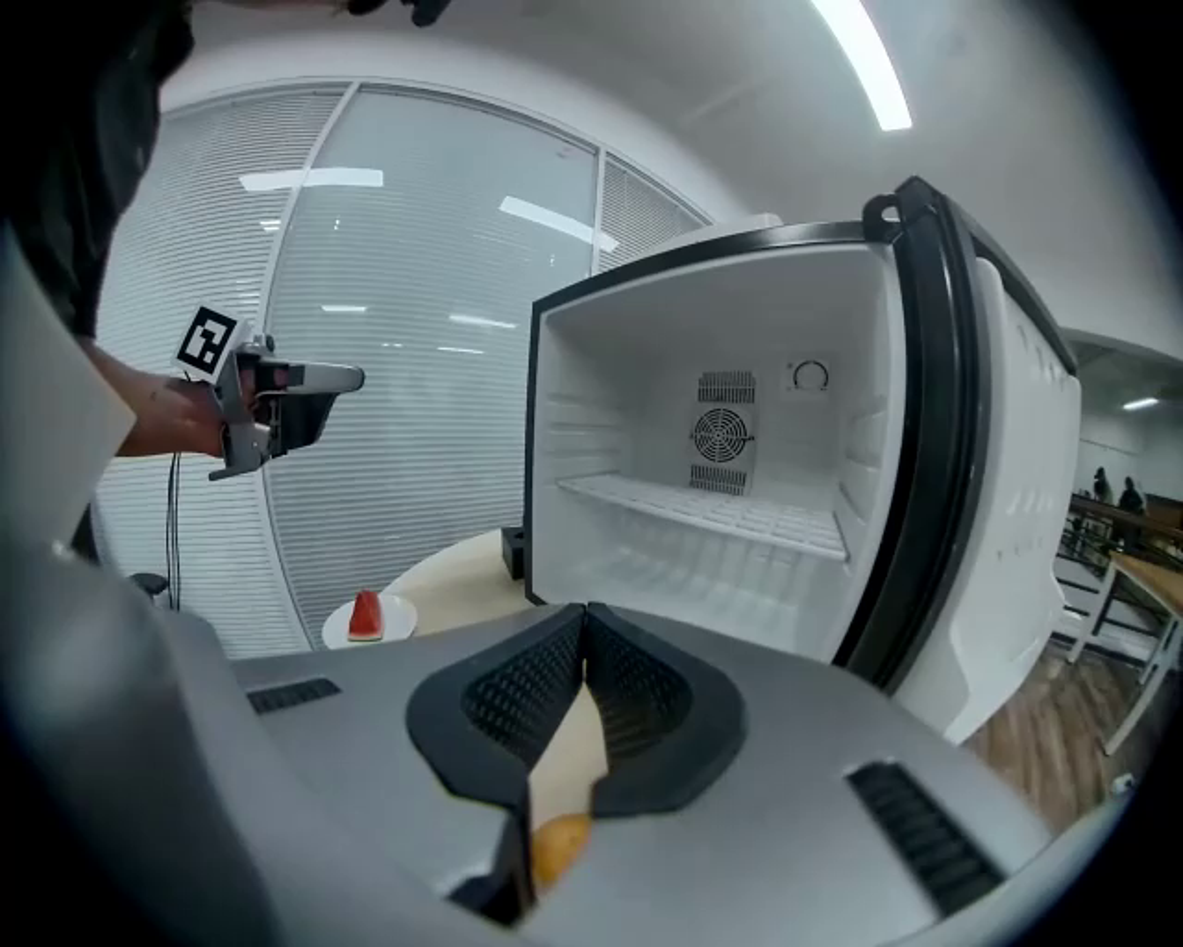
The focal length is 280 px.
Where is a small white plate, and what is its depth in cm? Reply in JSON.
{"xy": [400, 616], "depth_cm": 36.6}
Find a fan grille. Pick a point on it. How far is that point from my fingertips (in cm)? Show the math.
Where the fingertips would meet: at (574, 601), depth ≈ 10.7 cm
Fan grille: at (721, 435), depth ≈ 39.5 cm
Ahead = object depth − fingertip depth = 39.5 − 10.7 = 28.8 cm
Right of the fingertips ≈ 20.2 cm
Down from the fingertips ≈ -10.5 cm
Straight-line distance = √(ahead² + right² + down²) = √(28.8² + 20.2² + (-10.5)²) = 36.7 cm
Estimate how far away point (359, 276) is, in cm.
57.8
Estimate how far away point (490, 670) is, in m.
0.06
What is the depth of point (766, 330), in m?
0.29
